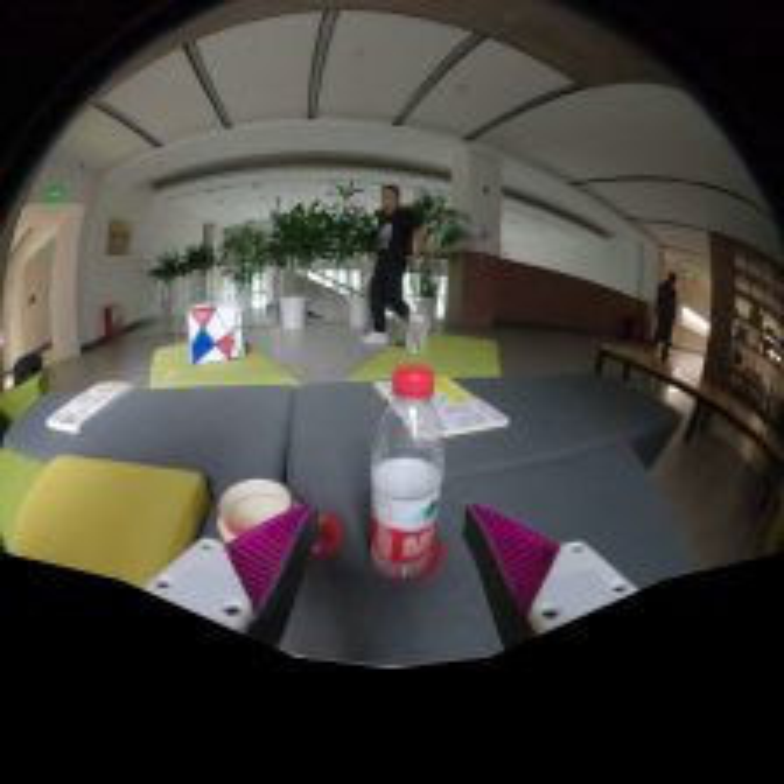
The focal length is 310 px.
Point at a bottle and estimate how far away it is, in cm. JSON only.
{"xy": [407, 463], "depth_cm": 23.5}
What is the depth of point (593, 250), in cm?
690.4
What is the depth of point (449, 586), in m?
0.286
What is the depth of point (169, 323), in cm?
475.8
